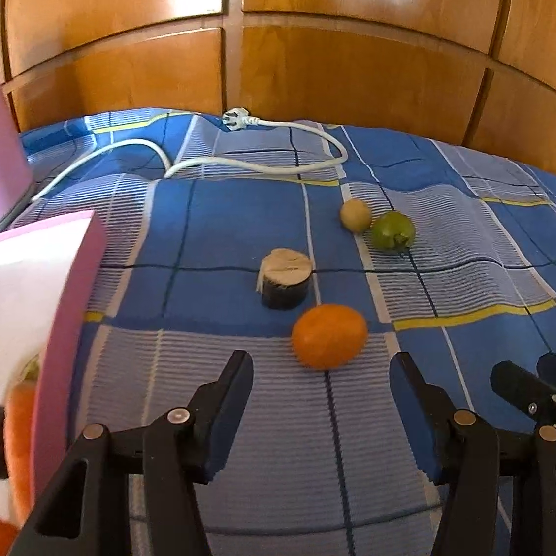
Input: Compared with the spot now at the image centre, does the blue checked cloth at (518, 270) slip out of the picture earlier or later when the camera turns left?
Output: earlier
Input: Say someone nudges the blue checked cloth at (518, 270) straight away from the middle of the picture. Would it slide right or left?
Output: right
